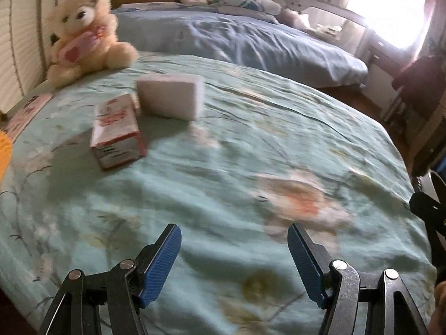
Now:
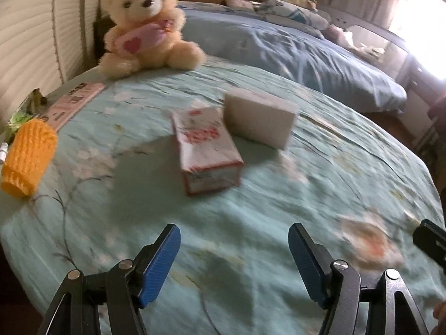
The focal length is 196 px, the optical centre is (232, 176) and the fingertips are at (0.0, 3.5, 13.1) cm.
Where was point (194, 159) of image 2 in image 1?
[102, 137]
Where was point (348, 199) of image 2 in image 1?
[268, 158]
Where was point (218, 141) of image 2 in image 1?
[123, 120]
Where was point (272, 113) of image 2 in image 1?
[173, 88]
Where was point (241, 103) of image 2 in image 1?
[148, 85]
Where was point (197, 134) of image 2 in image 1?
[110, 118]
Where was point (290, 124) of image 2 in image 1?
[192, 94]
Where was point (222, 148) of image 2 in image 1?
[125, 124]
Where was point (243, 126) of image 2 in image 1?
[154, 106]
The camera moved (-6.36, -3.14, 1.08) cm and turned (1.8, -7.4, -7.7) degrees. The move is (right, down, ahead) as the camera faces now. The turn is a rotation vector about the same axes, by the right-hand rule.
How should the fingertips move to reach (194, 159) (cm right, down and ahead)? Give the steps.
Same point in image 1: (102, 137)
Lens distortion: too large to triangulate
Estimated depth: about 15.0 cm
Right of the camera = (x - centre x) * depth / focal length = (194 - 232) * 15.0 / 196 = -2.9 cm
Down from the camera = (y - centre y) * depth / focal length = (159 - 176) * 15.0 / 196 = -1.3 cm
Offset = (right, down, depth) - fingertips = (-2.9, -1.3, 15.0) - (0.0, 3.5, 13.1) = (-2.9, -4.8, 1.9) cm
Would closing now pinch that exact spot? no
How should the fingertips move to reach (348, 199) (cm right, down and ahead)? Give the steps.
Same point in image 1: (268, 158)
Lens distortion: too large to triangulate
Estimated depth: about 19.4 cm
Right of the camera: about 13.1 cm
Down from the camera: about 2.6 cm
Offset = (right, down, depth) - fingertips = (13.1, 2.6, 19.4) - (0.0, 3.5, 13.1) = (13.1, -0.9, 6.3) cm
Would closing now pinch that exact spot? no
